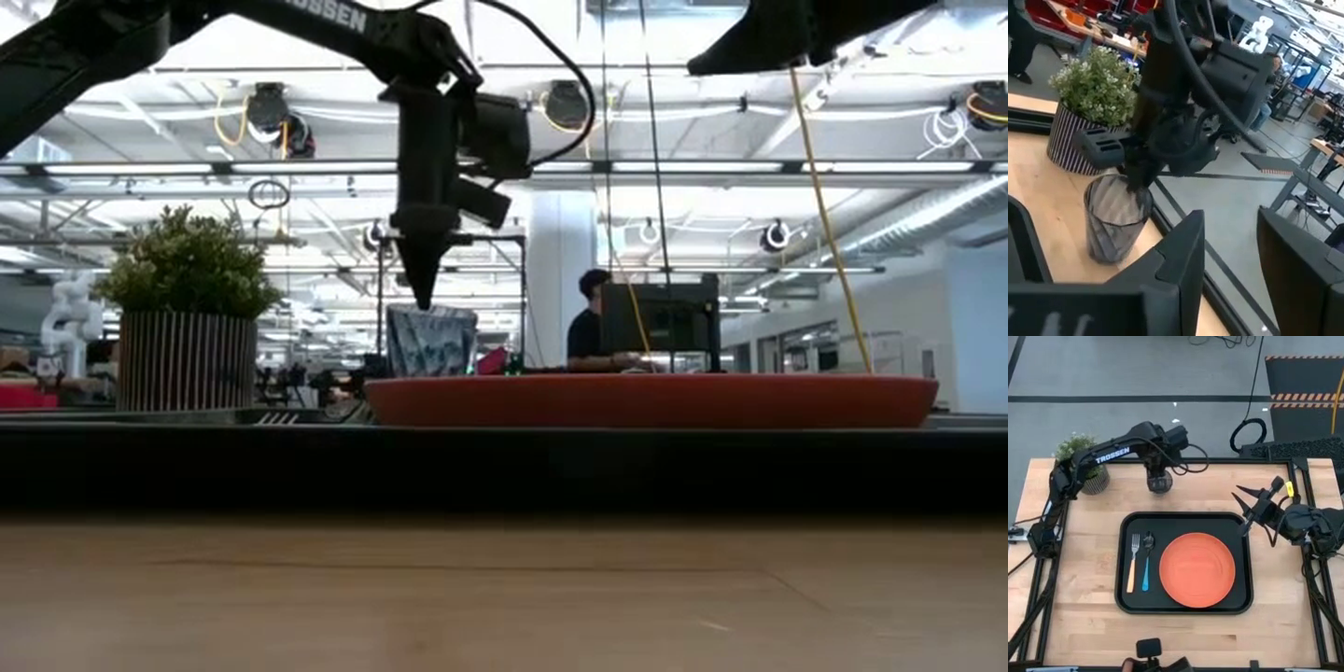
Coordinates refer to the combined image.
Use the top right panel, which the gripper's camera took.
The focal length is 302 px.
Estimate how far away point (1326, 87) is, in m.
4.782
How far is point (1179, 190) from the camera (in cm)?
267.9
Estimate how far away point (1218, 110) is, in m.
0.297
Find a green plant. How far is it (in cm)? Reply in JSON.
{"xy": [1091, 106], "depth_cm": 51.8}
